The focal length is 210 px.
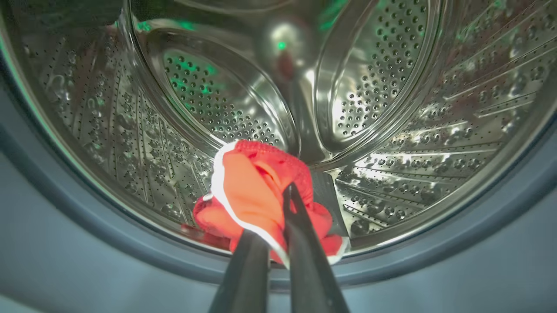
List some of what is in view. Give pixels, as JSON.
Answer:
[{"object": "steel drum", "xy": [370, 65]}]

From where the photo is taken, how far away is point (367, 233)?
0.655ft

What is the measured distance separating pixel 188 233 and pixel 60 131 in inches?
5.42

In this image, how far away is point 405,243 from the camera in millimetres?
165

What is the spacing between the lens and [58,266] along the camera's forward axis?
0.128 meters

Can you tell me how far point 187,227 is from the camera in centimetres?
21.9

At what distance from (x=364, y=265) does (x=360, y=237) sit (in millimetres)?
29

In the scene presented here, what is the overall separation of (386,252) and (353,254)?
26 millimetres

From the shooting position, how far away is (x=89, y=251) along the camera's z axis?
0.148m

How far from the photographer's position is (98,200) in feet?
0.553

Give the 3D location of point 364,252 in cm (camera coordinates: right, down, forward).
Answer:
(7.4, 8.7, 18.0)

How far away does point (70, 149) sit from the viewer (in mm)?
161

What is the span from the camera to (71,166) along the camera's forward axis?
0.516 feet

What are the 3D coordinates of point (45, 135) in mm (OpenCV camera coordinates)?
(-166, -11, 144)
